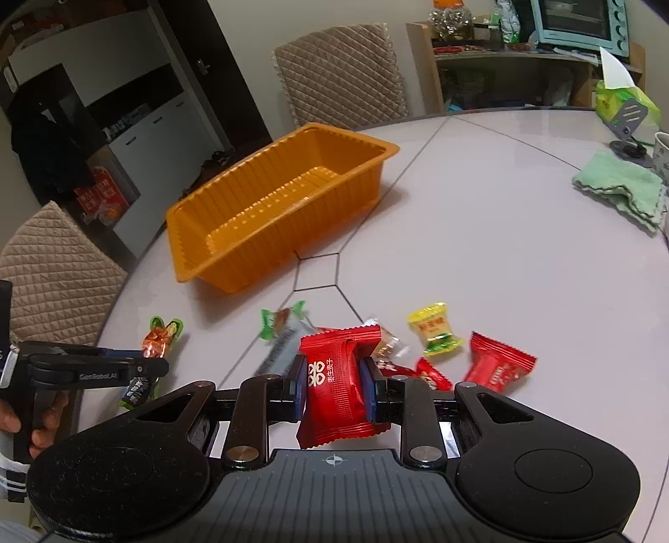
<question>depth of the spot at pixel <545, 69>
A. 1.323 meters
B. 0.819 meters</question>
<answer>B</answer>
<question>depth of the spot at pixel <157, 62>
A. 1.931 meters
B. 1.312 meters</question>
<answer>A</answer>
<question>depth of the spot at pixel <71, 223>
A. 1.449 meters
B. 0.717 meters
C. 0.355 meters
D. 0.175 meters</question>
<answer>B</answer>
